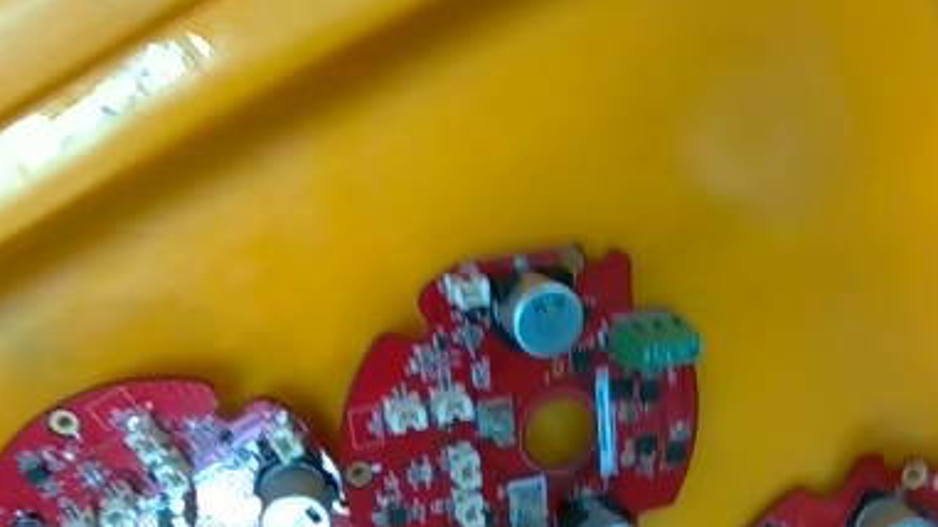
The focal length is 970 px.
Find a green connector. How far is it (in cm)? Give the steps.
Pixel: (643, 338)
Edge pixels: (609, 342), (700, 342)
Apparent size = 700 - 609 = 91 px
Actual size ~ 2.0 cm
Depth = focal length * actual size / apparent size = 970 * 2.0 / 91 = 21.3 cm
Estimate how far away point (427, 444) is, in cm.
22.7
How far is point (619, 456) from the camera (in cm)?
24.0
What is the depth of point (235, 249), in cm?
22.0
